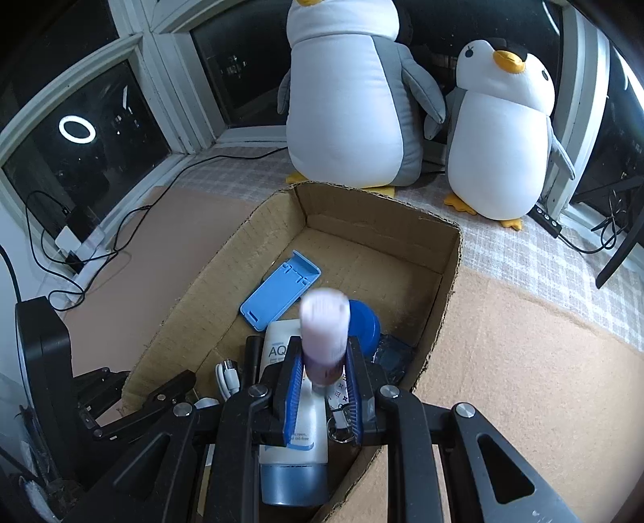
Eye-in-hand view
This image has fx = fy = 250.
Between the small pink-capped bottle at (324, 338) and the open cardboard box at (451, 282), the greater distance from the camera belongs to the open cardboard box.
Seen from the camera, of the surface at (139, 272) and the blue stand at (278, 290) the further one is the surface at (139, 272).
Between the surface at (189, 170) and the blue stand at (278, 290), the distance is 42.2cm.
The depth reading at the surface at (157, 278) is 28.1cm.
